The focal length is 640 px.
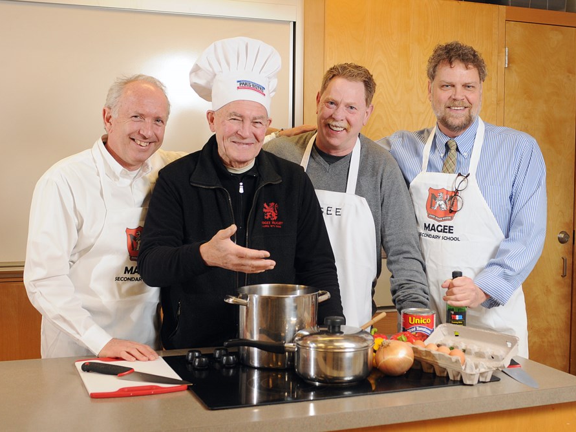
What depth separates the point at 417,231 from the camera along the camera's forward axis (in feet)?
6.88

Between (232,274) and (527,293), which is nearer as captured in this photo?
(232,274)

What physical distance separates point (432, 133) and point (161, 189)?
0.99 m

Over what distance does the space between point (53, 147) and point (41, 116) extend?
0.14 meters

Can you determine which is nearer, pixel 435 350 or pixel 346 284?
pixel 435 350

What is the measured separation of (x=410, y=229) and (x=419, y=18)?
1.40 m

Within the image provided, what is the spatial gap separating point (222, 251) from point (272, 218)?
0.37 meters

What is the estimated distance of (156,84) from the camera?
1.82 metres

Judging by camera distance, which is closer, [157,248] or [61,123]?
[157,248]

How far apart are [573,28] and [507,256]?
1827 mm

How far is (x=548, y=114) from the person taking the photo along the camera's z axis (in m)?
3.21

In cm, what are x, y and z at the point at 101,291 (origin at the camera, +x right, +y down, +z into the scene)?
(-50, 20, 174)

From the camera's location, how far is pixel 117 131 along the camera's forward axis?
1.77 metres

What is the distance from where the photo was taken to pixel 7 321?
2584mm

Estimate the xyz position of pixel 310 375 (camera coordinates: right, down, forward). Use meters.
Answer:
(0.05, 0.32, 1.29)

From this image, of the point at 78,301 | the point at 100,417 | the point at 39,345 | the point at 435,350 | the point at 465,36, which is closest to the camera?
the point at 100,417

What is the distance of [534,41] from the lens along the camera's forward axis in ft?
10.4

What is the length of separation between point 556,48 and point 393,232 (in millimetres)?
1814

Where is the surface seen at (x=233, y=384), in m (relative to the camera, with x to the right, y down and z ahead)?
(-0.11, 0.34, 1.31)

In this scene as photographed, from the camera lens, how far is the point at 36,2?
268 centimetres

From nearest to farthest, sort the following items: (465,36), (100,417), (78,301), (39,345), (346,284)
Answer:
(100,417) < (78,301) < (346,284) < (39,345) < (465,36)

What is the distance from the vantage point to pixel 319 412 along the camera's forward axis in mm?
1158

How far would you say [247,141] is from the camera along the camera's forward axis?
169cm
